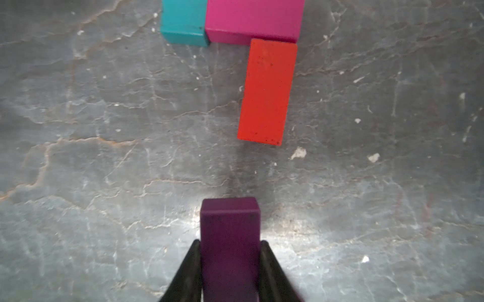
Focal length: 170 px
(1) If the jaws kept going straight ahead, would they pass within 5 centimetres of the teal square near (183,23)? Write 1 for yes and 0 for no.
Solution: 0
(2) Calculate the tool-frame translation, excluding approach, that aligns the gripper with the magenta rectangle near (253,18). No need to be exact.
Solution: 1 centimetre right; 11 centimetres up.
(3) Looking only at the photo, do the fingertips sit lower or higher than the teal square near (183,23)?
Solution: The fingertips are lower in the photo.
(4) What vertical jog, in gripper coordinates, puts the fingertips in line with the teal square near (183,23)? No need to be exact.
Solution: Go 11 centimetres up.
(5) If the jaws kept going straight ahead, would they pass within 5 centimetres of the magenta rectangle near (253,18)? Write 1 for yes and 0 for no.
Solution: 0
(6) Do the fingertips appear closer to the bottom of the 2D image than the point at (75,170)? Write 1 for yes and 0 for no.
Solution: 1.
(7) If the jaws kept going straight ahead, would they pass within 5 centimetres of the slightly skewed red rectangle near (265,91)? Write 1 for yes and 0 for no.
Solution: 0
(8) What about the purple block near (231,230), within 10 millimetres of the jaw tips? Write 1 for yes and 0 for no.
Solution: 0
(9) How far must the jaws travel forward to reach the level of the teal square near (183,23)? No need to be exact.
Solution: Roughly 7 centimetres.
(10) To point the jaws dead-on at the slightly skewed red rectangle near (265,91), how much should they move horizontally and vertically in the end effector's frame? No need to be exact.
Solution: 2 centimetres right; 7 centimetres up.
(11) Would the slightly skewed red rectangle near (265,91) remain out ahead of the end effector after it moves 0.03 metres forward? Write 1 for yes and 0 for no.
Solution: 1
